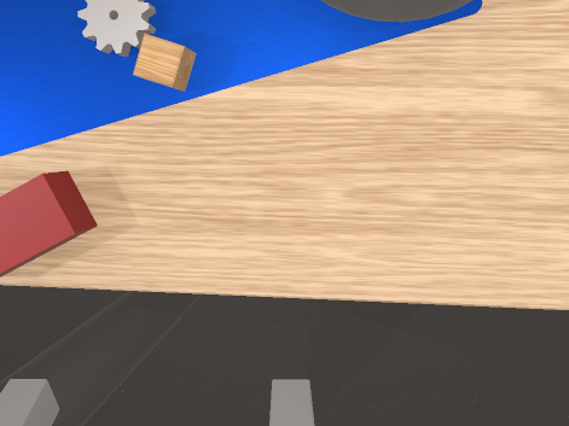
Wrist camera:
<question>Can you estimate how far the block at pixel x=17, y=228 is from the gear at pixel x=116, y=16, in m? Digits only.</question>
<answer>0.165</answer>
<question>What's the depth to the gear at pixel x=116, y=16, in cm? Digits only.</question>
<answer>33.4</answer>
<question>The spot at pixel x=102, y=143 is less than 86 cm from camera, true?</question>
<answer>Yes.</answer>
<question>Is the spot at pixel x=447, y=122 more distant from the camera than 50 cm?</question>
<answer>No.</answer>
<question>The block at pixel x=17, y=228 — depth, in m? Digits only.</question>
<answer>0.337</answer>
